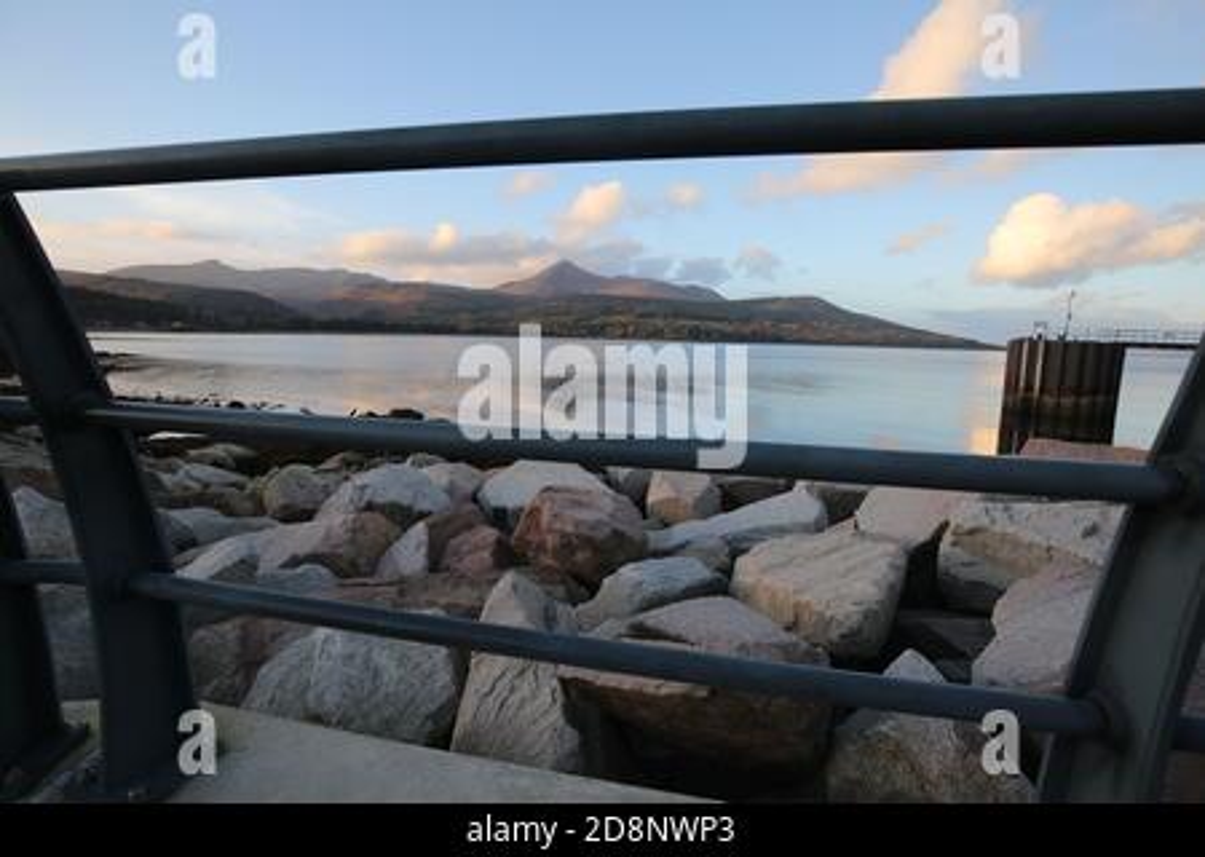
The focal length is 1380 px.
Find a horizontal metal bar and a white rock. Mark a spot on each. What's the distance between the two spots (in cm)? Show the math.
Horizontal metal bar: pixel (673, 453), depth ≈ 263.7 cm
White rock: pixel (362, 686), depth ≈ 468.7 cm
Offset in the image plane ≈ 126.4 cm
Depth offset = 468.7 - 263.7 = 205.0 cm
Distance = √(offset in the image plane² + depth offset²) = √(126.4² + 205.0²) = 240.8 cm
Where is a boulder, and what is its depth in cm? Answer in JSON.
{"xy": [713, 708], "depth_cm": 453.3}
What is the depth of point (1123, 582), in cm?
262.8
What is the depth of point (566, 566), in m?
6.736
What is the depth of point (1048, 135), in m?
2.426
